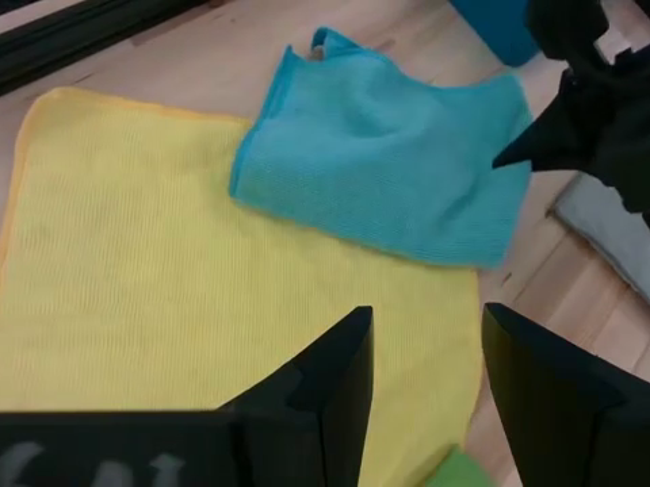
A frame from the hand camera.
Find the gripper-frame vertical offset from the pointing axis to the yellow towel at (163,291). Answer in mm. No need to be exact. Down 58mm.
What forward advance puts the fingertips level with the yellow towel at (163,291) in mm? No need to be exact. 141mm.
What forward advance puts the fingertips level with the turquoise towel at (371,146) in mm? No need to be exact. 205mm.
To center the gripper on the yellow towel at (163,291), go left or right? Left.
